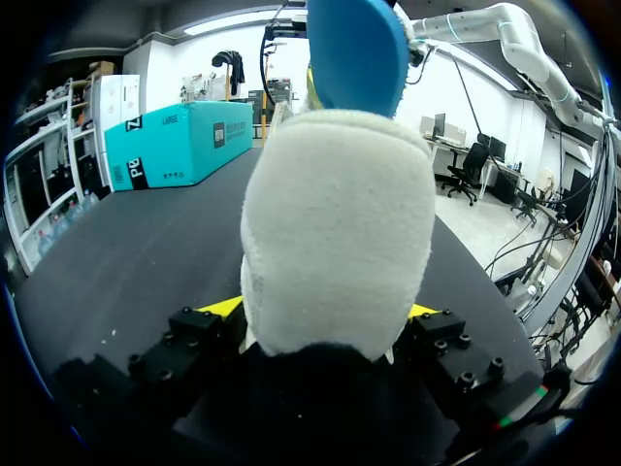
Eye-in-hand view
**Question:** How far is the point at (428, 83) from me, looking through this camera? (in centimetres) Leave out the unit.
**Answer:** 230.6

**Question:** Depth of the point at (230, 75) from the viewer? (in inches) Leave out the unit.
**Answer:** 74.1

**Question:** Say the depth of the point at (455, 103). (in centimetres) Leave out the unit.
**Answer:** 242.5

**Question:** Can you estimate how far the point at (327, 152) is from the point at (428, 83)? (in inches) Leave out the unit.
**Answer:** 146.3

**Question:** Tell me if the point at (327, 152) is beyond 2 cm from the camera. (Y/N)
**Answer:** Y

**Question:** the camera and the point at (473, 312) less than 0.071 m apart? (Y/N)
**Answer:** N

